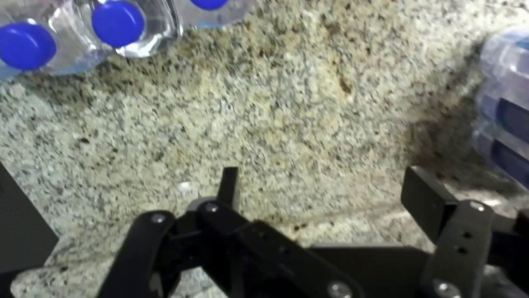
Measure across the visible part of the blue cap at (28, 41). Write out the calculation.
Actual size ~ 3.2 cm
Edge pixels: (28, 20), (28, 70)
Size in pixels = 70 - 20 = 50 px
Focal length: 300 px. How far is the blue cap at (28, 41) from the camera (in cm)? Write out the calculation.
Distance from the camera = focal length * actual size / size in pixels = 300 * 3.2 / 50 = 19.2 cm
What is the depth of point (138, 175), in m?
0.475
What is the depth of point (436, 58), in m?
0.420
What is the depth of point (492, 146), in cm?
45.1
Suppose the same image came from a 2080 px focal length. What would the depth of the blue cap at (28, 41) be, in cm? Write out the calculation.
Distance from the camera = focal length * actual size / size in pixels = 2080 * 3.2 / 50 = 133.1 cm
